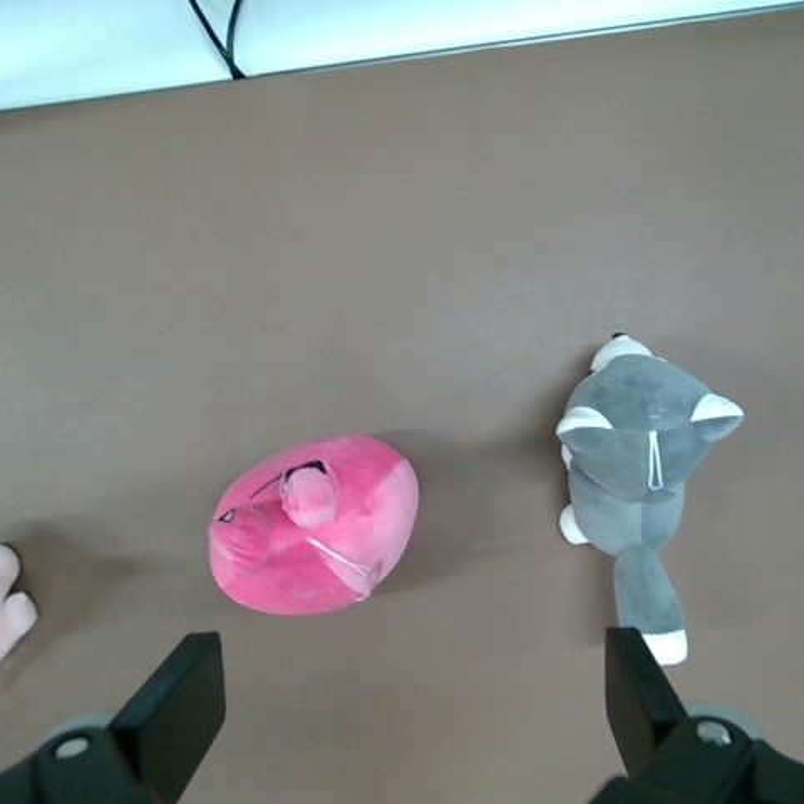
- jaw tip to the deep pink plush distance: 32.1 cm.
